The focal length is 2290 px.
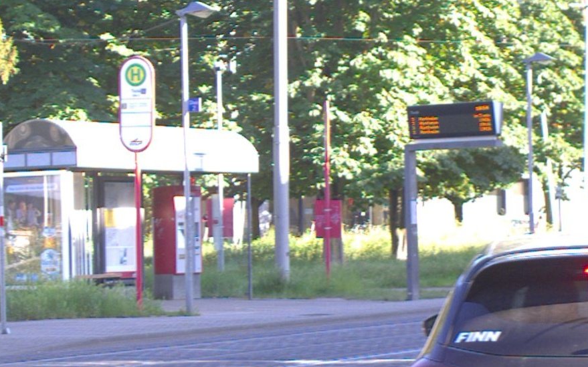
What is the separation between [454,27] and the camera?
178 feet

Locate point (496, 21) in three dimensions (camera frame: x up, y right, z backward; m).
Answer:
(4.17, 5.24, -59.74)

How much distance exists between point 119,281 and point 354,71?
2132 centimetres

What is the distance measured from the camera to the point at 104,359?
2424 centimetres

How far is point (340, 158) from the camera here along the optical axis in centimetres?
5306

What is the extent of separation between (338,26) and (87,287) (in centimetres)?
2047

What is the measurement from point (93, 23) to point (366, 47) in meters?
6.30

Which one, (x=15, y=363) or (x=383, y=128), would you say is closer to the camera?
(x=15, y=363)

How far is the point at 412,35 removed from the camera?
53.3m

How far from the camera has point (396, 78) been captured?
176ft

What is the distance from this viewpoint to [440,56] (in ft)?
175

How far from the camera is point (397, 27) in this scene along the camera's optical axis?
52.5 metres

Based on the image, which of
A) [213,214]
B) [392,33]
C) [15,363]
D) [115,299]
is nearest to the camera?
[15,363]

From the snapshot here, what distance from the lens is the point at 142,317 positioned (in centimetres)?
3068

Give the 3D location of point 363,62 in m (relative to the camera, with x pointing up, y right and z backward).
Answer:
(2.79, 1.61, -53.27)

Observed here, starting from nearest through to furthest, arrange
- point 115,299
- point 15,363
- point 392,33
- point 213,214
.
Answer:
point 15,363, point 115,299, point 213,214, point 392,33

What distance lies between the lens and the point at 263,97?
174ft

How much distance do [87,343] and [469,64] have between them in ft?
102

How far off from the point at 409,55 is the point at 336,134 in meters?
2.47

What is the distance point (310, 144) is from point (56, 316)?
73.9 feet

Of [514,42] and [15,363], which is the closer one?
[15,363]

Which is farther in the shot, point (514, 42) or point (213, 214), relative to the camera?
point (514, 42)

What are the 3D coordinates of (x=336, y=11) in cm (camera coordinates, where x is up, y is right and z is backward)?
(408, 102, -5494)
